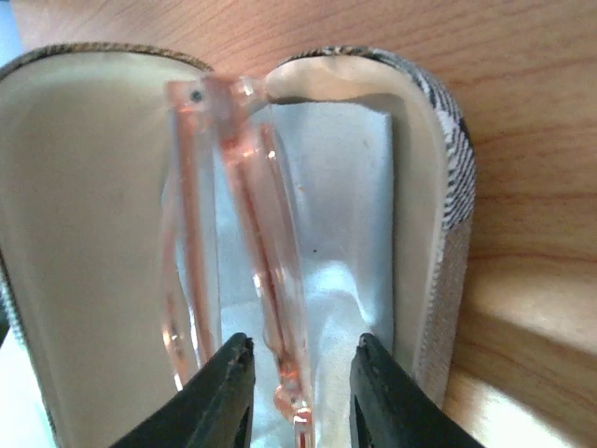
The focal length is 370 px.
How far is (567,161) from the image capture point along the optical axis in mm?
61

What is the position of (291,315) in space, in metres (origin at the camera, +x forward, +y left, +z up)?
(0.112, 0.002, -0.028)

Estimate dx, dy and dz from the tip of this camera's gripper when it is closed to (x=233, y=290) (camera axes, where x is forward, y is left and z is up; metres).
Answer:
(0.023, 0.022, 0.010)

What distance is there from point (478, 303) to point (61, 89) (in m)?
0.100

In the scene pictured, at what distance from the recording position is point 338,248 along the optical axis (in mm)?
96

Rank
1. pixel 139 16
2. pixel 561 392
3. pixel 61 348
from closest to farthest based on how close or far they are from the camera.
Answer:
pixel 561 392 < pixel 61 348 < pixel 139 16

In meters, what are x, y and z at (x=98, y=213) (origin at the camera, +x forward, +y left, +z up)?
(0.093, 0.051, 0.002)

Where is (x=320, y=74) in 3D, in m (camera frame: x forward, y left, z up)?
(0.079, -0.005, 0.032)

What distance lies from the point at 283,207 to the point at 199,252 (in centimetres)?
3.1

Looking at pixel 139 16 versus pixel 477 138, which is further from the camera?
pixel 139 16

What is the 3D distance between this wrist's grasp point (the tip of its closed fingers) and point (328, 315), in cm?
1.3

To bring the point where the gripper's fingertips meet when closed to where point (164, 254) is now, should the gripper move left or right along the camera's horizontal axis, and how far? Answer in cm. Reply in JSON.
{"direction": "left", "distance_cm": 4.1}

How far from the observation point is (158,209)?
0.342ft

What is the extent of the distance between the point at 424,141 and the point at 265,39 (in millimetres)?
71

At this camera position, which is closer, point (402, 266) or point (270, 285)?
point (402, 266)

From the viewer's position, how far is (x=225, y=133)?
0.342 ft

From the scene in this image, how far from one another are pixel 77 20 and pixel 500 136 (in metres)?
0.306

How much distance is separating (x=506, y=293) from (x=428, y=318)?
0.018 metres

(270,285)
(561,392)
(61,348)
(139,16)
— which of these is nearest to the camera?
(561,392)

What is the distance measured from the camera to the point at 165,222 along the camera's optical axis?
107mm

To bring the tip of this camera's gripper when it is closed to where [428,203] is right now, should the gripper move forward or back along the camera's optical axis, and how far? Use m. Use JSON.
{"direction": "back", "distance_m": 0.027}

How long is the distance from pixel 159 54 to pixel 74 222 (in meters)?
0.046

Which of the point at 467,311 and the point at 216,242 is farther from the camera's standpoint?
the point at 216,242

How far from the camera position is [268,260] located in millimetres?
111

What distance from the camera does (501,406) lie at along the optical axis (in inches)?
3.19

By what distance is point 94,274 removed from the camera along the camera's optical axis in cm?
9.5

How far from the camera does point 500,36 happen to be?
6.5cm
